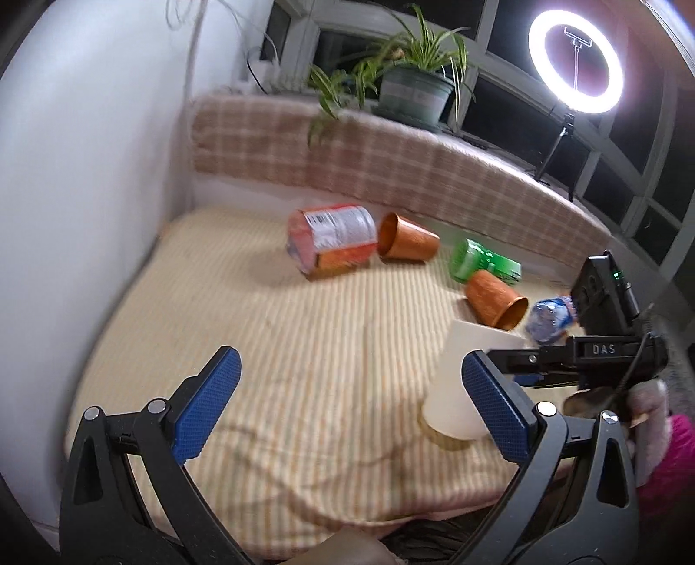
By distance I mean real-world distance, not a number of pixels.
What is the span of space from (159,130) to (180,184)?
0.390 feet

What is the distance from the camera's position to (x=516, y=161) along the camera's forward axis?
41.26 inches

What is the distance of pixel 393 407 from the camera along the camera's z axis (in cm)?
22.8

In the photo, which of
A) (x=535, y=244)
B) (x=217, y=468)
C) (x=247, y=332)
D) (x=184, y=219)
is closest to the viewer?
(x=217, y=468)

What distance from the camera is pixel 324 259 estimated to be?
31.9cm

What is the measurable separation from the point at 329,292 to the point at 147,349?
0.741ft

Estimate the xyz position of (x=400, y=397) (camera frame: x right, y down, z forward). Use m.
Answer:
(0.051, 0.118, 0.238)

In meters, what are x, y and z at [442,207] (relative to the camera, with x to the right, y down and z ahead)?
(0.160, -0.116, 0.427)

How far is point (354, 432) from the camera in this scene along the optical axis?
20.2 centimetres

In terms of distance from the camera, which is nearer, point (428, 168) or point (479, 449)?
point (479, 449)

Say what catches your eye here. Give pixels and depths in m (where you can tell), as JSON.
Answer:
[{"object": "cup", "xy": [461, 387]}, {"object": "bottle", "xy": [550, 317], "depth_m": 0.319}]

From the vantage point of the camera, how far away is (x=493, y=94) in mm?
857

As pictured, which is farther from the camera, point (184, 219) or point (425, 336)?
point (184, 219)

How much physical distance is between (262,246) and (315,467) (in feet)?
0.968

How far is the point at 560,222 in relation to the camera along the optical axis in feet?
1.369

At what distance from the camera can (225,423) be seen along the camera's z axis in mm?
179

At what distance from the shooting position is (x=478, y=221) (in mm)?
435

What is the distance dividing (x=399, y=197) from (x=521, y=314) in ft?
0.873
